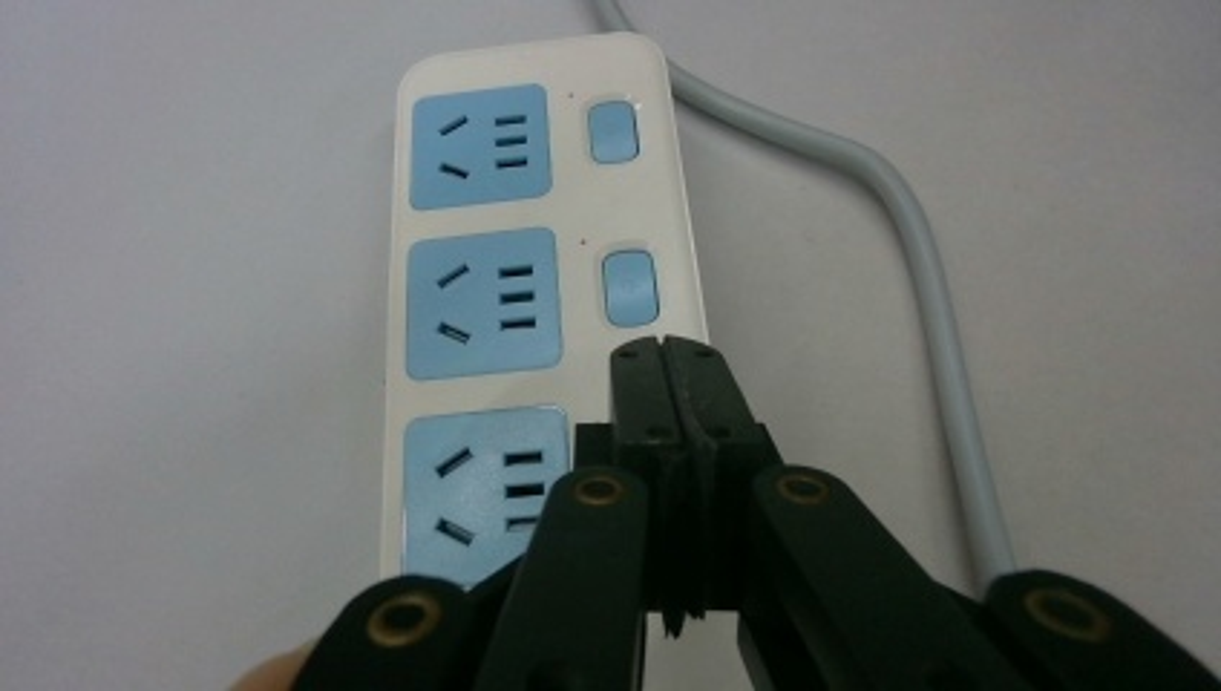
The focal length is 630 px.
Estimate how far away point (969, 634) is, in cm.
5.1
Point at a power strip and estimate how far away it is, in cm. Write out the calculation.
Position in the image: (545, 272)
Opposite edges: (391, 306), (705, 315)
Apparent size = √((705 − 391)² + (315 − 306)²) = 314 px
Actual size ≈ 7.2 cm
Distance from the camera = focal length × actual size / apparent size = 630 × 7.2 / 314 = 14.4 cm
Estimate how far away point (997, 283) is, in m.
0.164
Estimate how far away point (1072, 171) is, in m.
0.174
